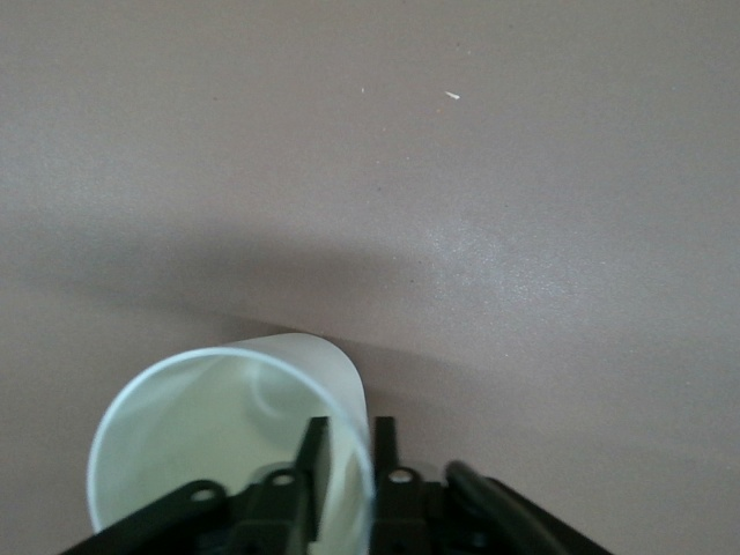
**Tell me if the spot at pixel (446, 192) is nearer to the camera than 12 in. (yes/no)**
Yes.

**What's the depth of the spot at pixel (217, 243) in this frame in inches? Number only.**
7.6

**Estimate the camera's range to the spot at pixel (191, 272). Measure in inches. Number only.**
7.7

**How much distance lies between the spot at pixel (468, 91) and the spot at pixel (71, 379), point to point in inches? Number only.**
8.5

